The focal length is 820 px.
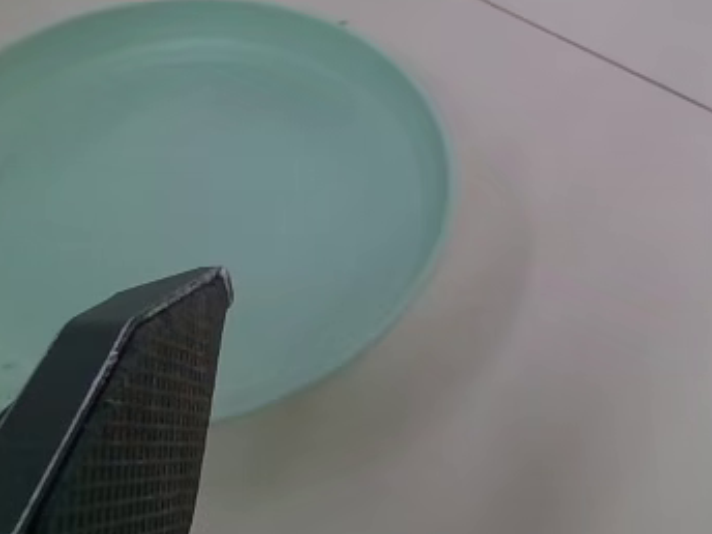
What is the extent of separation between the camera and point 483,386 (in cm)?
25.6

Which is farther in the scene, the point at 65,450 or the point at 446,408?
the point at 446,408

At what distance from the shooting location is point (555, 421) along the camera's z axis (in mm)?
248

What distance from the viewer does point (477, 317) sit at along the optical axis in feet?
0.893

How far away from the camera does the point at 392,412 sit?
0.250 meters

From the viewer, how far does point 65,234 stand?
28.8 cm

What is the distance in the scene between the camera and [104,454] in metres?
0.069

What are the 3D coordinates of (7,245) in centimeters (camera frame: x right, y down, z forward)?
(-11.9, -0.8, 28.4)

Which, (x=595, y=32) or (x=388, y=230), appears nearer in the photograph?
(x=388, y=230)

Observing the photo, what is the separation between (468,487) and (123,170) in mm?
171

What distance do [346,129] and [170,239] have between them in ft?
0.258

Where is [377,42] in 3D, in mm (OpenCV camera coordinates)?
(10, -100, 361)

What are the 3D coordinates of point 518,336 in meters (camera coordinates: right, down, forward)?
(0.053, 0.023, 0.268)

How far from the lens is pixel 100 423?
6.8cm

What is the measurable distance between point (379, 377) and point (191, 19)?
6.99 inches

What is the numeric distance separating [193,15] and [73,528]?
1.002 ft

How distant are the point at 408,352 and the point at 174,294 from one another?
0.599 ft

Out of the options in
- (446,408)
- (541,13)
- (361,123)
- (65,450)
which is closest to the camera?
(65,450)

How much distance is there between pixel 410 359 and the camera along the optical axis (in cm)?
26.2

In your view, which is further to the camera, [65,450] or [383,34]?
[383,34]

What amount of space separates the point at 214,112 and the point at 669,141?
0.185 meters

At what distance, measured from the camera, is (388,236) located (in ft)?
0.918

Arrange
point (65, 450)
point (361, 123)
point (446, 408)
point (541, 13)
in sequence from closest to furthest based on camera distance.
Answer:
point (65, 450) → point (446, 408) → point (361, 123) → point (541, 13)
